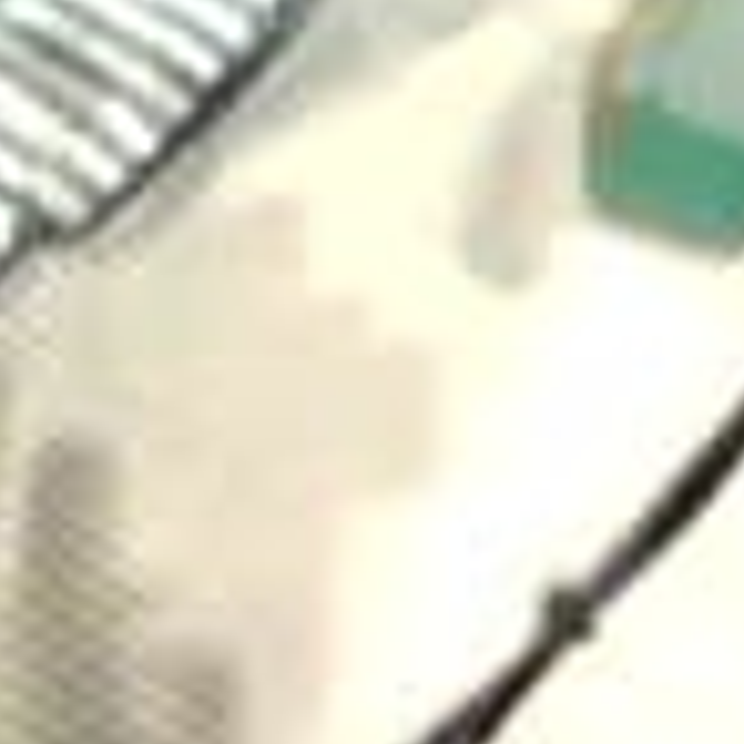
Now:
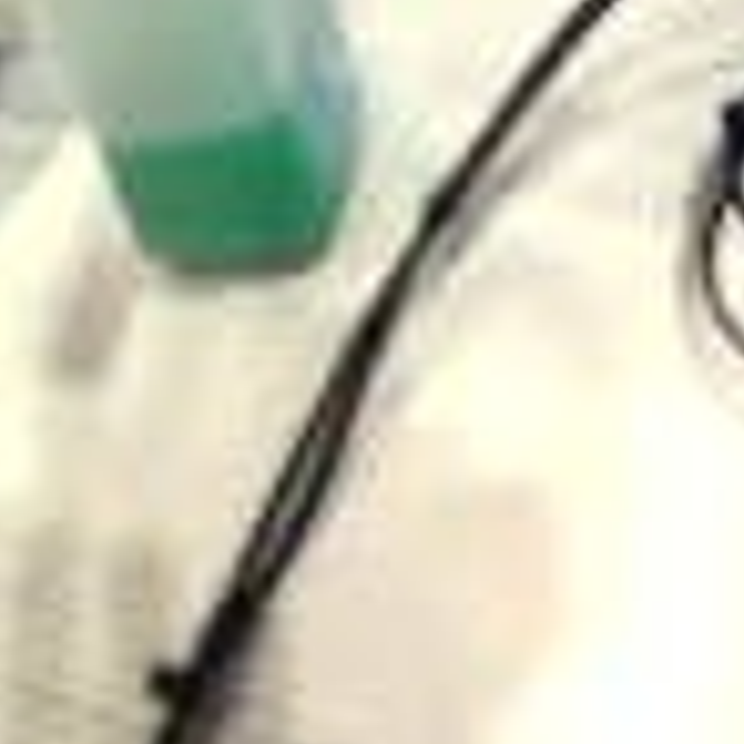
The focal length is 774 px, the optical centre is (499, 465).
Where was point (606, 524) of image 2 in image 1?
out of view
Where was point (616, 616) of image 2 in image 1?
out of view
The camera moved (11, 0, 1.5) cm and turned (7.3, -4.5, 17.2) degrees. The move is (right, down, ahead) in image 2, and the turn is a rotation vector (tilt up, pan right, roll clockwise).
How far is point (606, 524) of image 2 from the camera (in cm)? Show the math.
Same point in image 1: out of view, so can't triangulate
Depth by eye ≈ 17.2 cm
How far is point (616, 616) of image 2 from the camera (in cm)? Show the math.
Same point in image 1: out of view, so can't triangulate
Depth by eye ≈ 16.4 cm
